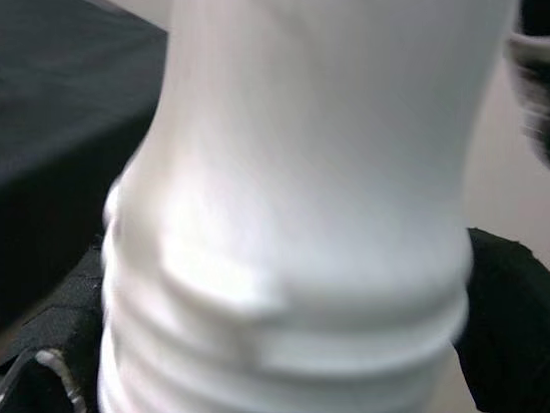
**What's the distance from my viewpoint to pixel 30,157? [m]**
0.266 m.

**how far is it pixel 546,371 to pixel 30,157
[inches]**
roughly 11.6 in

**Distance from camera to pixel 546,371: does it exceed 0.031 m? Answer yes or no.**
Yes

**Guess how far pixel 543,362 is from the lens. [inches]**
The depth is 2.5 in.

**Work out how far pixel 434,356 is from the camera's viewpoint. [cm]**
Pixel 434,356 sits about 6.4 cm away.

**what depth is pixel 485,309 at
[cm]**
About 7.5 cm.

